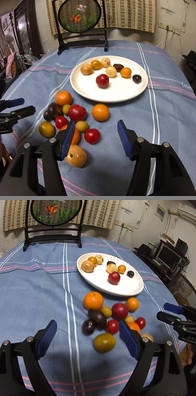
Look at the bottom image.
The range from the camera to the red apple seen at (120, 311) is 193 millimetres.
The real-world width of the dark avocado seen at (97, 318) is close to 23 millimetres.
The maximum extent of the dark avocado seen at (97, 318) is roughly 47 millimetres.
